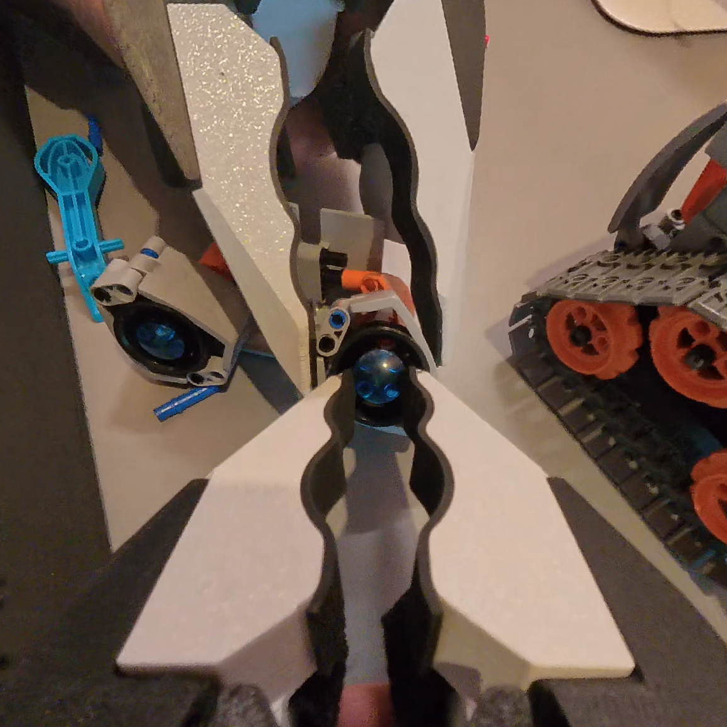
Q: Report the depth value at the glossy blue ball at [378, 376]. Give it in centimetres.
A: 15
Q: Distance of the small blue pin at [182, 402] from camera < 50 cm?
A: Yep
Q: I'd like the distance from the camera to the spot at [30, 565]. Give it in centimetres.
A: 14
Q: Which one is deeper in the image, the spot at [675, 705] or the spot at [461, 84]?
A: spot at [461, 84]
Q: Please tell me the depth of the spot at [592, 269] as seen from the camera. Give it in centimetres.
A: 18
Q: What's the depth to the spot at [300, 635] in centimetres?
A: 6
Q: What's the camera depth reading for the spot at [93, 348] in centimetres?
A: 20
